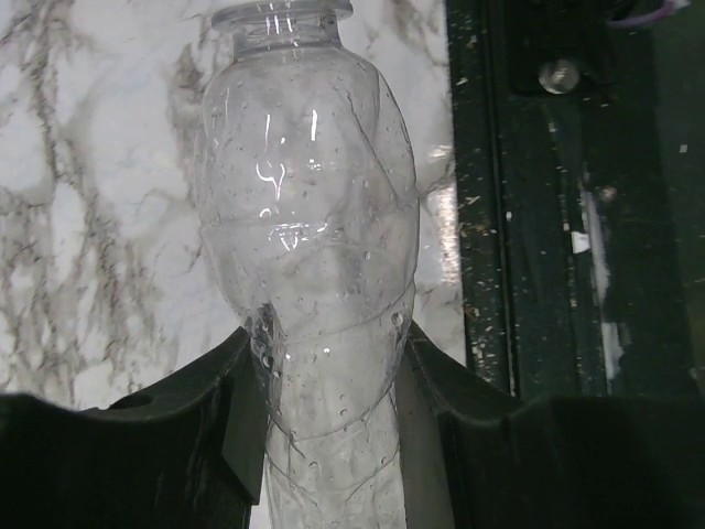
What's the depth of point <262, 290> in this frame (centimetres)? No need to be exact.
The depth is 9 centimetres.

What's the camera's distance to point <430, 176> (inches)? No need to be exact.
Somewhere near 13 inches.

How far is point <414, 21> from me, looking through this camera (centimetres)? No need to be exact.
The depth is 35 centimetres.

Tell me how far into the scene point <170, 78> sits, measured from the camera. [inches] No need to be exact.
The depth is 13 inches.

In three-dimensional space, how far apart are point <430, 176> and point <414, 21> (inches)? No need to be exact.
Approximately 5 inches.

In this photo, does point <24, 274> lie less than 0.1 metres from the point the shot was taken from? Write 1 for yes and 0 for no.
0

